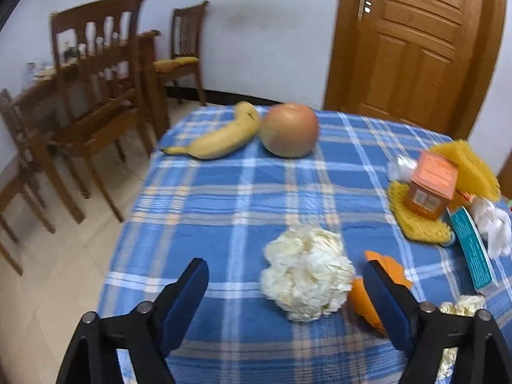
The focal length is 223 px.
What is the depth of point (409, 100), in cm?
126.1
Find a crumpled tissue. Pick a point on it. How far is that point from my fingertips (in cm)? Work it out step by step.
Where the fingertips would meet: pixel (286, 259), depth: about 13.1 cm
Crumpled tissue: pixel (308, 271), depth: about 12.2 cm
Ahead = object depth - fingertip depth = 12.2 - 13.1 = -0.9 cm
Right of the fingertips: about 1.2 cm
Down from the fingertips: about 0.5 cm
Straight-line distance = sqrt(ahead^2 + right^2 + down^2) = sqrt((-0.9)^2 + 1.2^2 + 0.5^2) = 1.6 cm
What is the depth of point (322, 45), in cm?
109.8
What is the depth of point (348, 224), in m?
0.202
